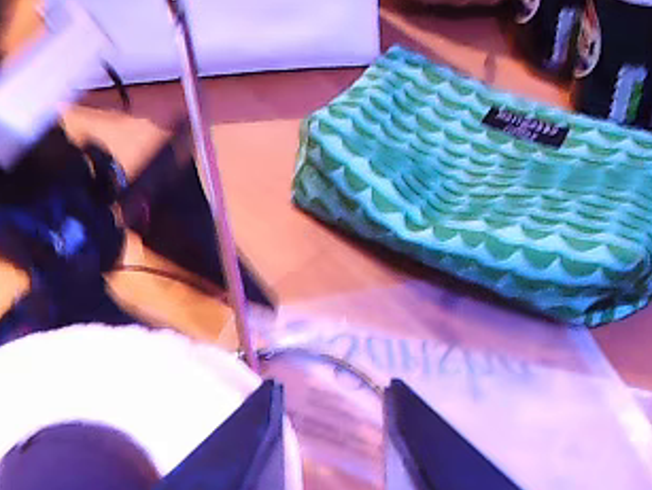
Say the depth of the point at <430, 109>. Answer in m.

Roughly 0.610 metres from the viewpoint.

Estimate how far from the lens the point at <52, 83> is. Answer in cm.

Approximately 36.6 centimetres.

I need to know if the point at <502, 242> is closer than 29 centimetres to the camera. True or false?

False.

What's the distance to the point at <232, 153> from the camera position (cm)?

It's roughly 62.3 centimetres from the lens.

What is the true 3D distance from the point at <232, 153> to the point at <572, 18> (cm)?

Around 23.3 centimetres.

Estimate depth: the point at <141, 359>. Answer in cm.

Estimated at 25.0 centimetres.

